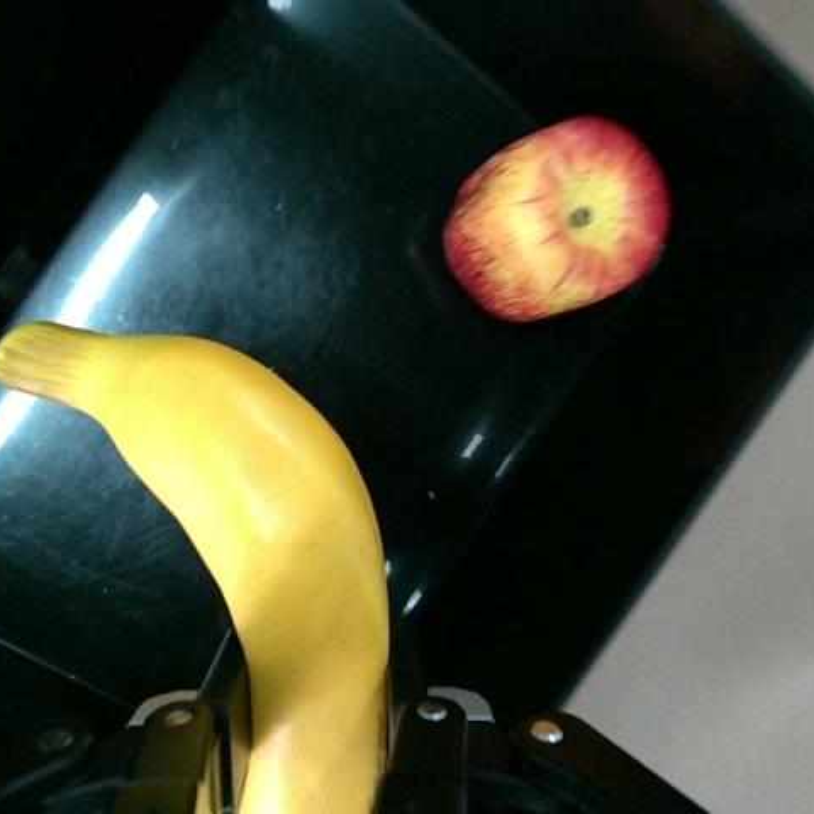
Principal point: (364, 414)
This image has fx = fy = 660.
Estimate the camera-relative 3D coordinates of the banana. Units: inches. Axes: x right, y down, z forward.

(-0.9, 0.6, 5.4)

Using the camera axes x right, y down, z forward, what are the x, y, z coordinates of the apple in inches?

(2.4, -2.4, 8.3)

